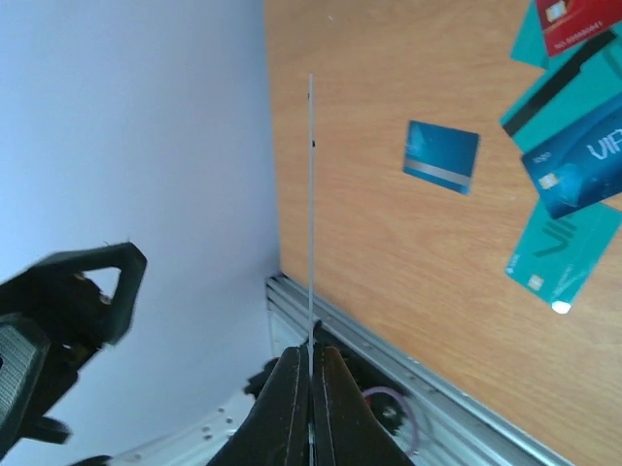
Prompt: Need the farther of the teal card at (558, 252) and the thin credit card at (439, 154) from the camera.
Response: the thin credit card

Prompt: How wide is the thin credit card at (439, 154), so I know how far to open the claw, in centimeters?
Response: approximately 5.2 cm

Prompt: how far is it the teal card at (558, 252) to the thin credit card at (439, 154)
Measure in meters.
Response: approximately 0.133 m

